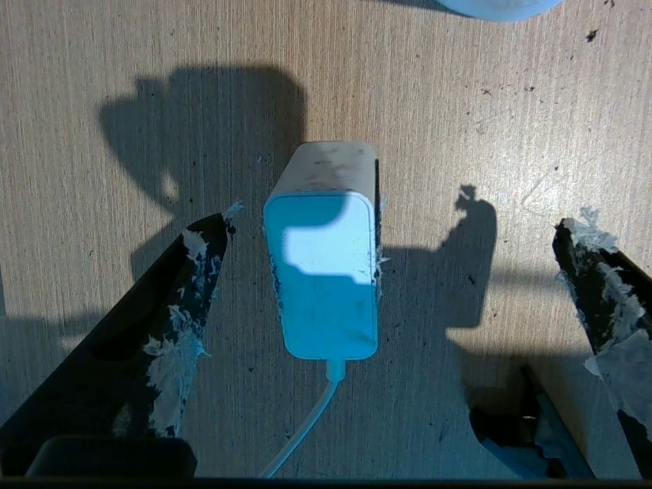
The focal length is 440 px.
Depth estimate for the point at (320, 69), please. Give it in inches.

Approximately 6 inches.

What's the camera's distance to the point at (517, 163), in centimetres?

Maybe 16 centimetres.

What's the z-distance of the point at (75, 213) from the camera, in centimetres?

Estimated at 18 centimetres.

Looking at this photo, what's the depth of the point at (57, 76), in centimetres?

17 centimetres.

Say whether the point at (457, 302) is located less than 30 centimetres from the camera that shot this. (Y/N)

Y

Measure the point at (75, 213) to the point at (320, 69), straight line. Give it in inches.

Roughly 4 inches in a straight line.

